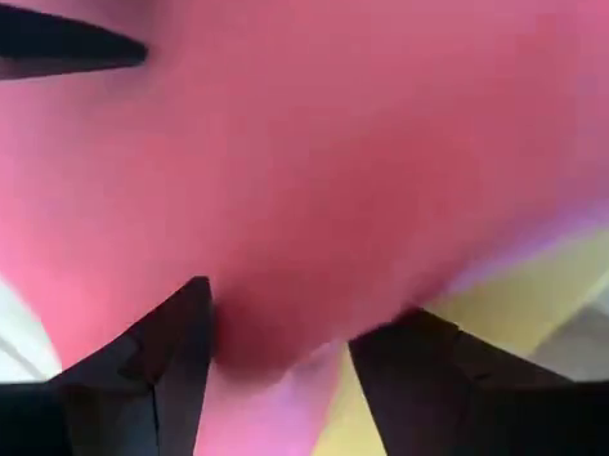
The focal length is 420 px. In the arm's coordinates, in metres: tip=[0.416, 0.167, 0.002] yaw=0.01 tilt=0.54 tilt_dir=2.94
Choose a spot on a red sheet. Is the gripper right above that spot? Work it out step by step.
Red sheet: at (357, 139)
Spot straight below the gripper: (292, 293)
Offset right in the picture ≈ 0.014 m
Offset up in the picture ≈ 0.041 m
Picture right, in the arm's axes = (cos(yaw), sin(yaw)) = (cos(0.01), sin(0.01)) = (1.000, 0.010)
Picture up, in the arm's axes = (-sin(yaw), cos(yaw)) = (-0.010, 1.000)
Move = offset right × picture right + offset up × picture up = 0.014 × (1.000, 0.010) + 0.041 × (-0.010, 1.000) = (0.014, 0.041) m
Target = tip + move = (0.416, 0.167) + (0.014, 0.041) = (0.430, 0.208) m
Distance to move = √(0.014² + 0.041²) = 0.043 m
Lined up (within 0.02 m)? 0.043 ≥ 0.02, so no
